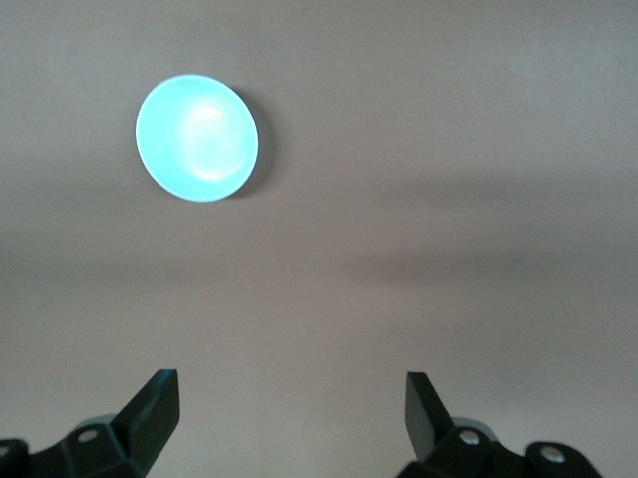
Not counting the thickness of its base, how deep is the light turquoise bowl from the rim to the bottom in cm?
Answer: ~3 centimetres.
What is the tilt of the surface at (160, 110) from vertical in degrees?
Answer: ~46 degrees.
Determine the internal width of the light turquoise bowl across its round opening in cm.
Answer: ~11 centimetres.
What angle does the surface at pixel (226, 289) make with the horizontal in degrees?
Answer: ~0 degrees.
